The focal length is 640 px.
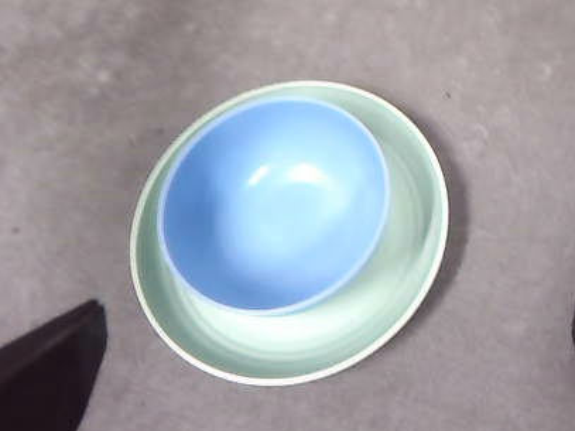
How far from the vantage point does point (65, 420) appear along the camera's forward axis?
11.4 centimetres

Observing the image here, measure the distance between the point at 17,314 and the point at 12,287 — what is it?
2.1 centimetres

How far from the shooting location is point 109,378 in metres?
0.410

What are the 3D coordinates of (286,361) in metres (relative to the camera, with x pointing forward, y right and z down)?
(0.383, 0.000, 0.085)

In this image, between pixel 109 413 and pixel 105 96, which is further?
pixel 105 96

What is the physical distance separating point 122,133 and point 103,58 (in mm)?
79

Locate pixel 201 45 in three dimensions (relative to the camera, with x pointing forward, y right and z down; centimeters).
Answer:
(50.1, -6.8, -13.4)

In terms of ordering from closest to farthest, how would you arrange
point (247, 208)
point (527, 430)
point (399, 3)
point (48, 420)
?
point (48, 420)
point (527, 430)
point (247, 208)
point (399, 3)

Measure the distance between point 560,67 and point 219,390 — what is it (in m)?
0.302

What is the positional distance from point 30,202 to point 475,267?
0.316m

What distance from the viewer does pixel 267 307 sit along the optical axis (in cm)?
36.3

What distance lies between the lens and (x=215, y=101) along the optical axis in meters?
0.476

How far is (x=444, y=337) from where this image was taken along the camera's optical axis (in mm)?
366

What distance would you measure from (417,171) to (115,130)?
9.07 inches

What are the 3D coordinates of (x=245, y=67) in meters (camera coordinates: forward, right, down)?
(0.482, -0.032, -0.113)

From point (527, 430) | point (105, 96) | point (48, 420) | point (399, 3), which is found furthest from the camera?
point (105, 96)

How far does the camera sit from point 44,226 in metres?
0.467

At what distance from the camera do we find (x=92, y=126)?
494 mm

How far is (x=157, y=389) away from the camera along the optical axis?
39.9 cm

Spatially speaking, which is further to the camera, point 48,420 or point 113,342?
point 113,342

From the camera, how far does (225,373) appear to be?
1.221 ft

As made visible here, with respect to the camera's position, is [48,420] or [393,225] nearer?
[48,420]

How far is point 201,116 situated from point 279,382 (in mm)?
206
